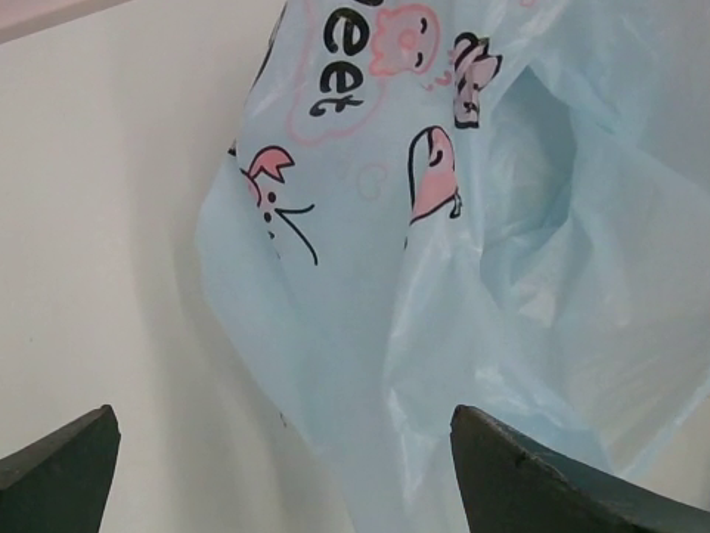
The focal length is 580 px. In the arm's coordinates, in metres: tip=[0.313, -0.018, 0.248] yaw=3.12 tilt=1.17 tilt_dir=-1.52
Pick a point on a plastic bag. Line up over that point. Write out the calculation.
Plastic bag: pixel (481, 200)
Where the gripper would land: (350, 480)
Error right in the picture ≈ 0.075 m
Error up in the picture ≈ 0.116 m
Picture right, in the arm's axes = (cos(yaw), sin(yaw)) = (cos(3.12), sin(3.12)) = (-1.000, 0.022)
Picture up, in the arm's axes = (-sin(yaw), cos(yaw)) = (-0.022, -1.000)
Move = error right × picture right + error up × picture up = 0.075 × (-1.000, 0.022) + 0.116 × (-0.022, -1.000) = (-0.078, -0.114) m
New position = tip + move = (0.313, -0.018) + (-0.078, -0.114) = (0.235, -0.132) m
Distance to move = √((-0.078)² + (-0.114)²) = 0.138 m
Lined up before moving (within 0.02 m)? 0.138 ≥ 0.02, so no
